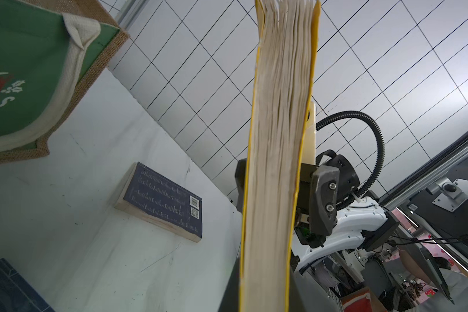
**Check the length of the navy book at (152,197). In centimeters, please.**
18.4 centimeters

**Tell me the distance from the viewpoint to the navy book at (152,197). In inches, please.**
16.1 inches

